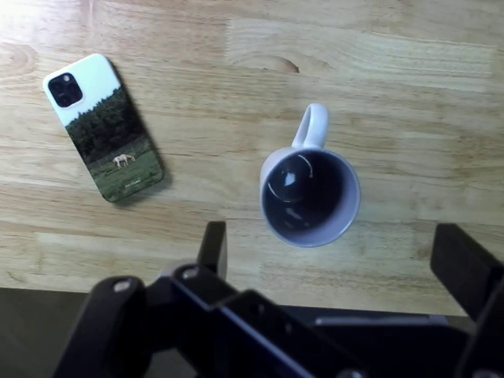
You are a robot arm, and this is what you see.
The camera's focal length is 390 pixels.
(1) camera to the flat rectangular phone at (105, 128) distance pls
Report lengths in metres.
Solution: 0.414 m
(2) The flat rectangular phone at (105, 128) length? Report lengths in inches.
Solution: 5.9 in
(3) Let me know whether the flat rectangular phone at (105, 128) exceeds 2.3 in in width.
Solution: yes
